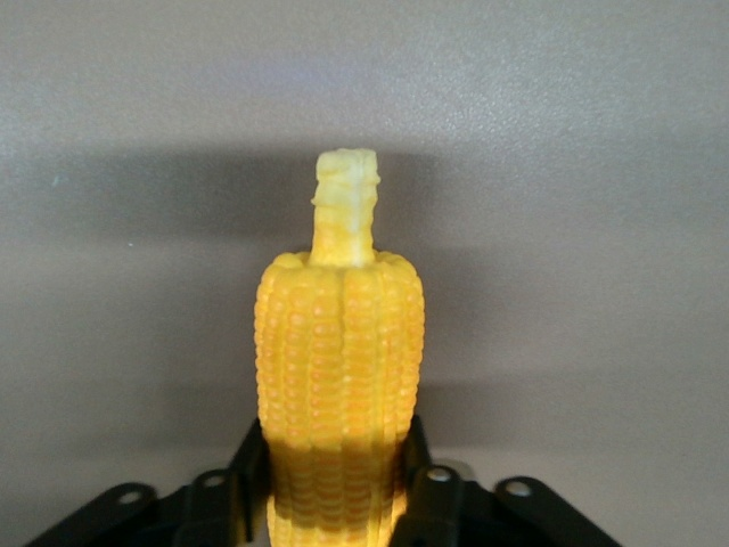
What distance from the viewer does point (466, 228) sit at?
0.481 ft

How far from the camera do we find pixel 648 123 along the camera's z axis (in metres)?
0.14

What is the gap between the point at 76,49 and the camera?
13.5 centimetres

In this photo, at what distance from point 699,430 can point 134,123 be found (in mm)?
228

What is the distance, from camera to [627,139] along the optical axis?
0.14 m

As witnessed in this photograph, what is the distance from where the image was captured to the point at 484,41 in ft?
0.43

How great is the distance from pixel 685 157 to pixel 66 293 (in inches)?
8.43

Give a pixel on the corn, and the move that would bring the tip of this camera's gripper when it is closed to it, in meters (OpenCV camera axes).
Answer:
(340, 342), offset (0.003, -0.042, -0.044)

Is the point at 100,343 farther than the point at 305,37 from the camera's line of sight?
Yes

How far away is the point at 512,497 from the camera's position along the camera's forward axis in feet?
0.34

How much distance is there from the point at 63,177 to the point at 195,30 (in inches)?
2.60

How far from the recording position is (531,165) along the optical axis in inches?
5.52

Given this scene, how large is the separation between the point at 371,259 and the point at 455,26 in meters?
0.07

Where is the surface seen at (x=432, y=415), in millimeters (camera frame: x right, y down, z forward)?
(25, 53, 167)

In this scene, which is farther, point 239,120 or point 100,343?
point 100,343

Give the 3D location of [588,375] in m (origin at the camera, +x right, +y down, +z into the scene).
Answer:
(0.081, 0.037, 0.160)

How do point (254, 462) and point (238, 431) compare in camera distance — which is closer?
point (254, 462)

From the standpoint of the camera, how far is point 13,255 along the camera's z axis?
0.506ft
